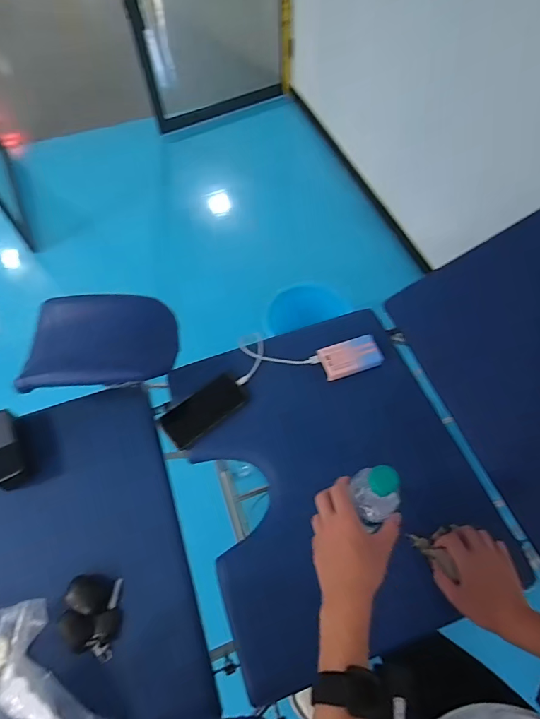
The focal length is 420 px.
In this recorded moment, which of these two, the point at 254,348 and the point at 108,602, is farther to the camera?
the point at 254,348

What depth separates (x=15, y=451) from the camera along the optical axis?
70.8cm

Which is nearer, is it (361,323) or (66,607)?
(66,607)

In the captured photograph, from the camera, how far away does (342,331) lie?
2.726 feet

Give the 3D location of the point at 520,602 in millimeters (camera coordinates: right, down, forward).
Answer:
(320, 311, 534)

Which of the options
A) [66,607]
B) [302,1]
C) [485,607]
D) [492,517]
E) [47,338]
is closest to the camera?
[485,607]

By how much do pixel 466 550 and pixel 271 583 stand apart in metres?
0.304

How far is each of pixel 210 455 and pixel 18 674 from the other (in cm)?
37.8

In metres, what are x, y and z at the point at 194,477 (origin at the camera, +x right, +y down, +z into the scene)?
(-0.169, 0.264, 0.932)

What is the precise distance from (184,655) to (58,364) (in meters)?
0.501

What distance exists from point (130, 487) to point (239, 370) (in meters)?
0.282

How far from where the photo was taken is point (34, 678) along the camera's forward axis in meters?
0.536

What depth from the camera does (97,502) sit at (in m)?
0.695

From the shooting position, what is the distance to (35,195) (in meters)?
2.418

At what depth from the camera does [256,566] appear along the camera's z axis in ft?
2.221

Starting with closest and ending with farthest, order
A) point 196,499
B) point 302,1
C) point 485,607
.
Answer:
point 485,607
point 196,499
point 302,1

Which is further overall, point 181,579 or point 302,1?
point 302,1

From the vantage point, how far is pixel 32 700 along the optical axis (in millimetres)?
515

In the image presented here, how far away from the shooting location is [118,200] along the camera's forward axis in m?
2.356

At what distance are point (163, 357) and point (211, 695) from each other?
500mm

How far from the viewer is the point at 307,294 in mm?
1652

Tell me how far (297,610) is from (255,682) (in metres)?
0.116

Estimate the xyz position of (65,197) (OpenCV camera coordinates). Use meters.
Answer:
(-1.181, -0.936, 2.416)
